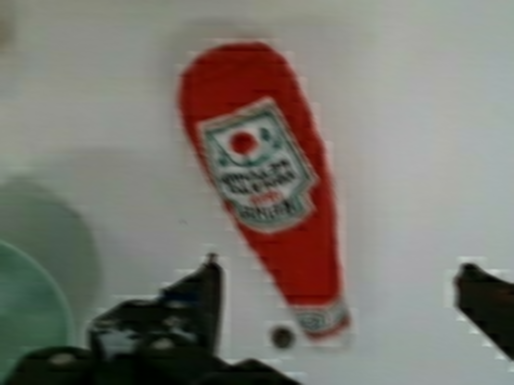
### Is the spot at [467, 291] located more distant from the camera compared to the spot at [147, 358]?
Yep

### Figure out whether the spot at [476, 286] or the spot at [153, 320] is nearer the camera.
The spot at [153, 320] is the nearer one.

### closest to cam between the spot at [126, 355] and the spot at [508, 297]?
That would be the spot at [126, 355].

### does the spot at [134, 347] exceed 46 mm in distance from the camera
Yep

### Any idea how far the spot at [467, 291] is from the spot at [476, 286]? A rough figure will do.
Straight line: 5 mm.

